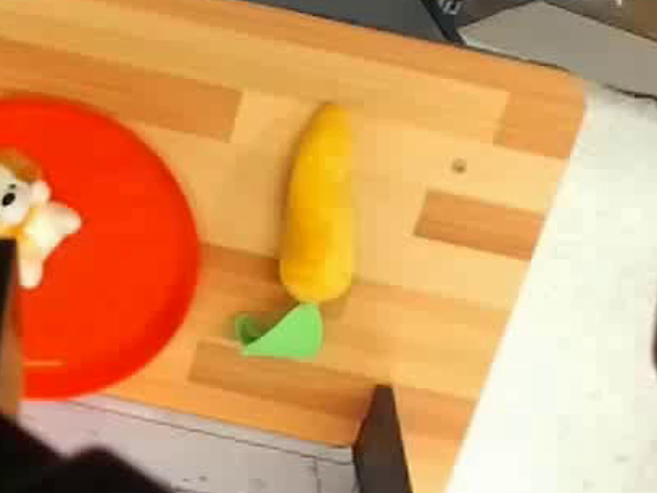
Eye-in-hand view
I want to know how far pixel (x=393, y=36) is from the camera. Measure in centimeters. ~60.2 cm.
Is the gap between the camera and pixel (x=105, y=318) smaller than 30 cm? No.
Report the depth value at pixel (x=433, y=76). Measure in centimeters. ~61.1 cm.
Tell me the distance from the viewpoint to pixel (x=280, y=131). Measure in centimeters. ~61.9 cm.
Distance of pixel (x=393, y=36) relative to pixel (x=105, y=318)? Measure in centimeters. ~22.2 cm.
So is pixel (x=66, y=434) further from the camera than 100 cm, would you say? No.
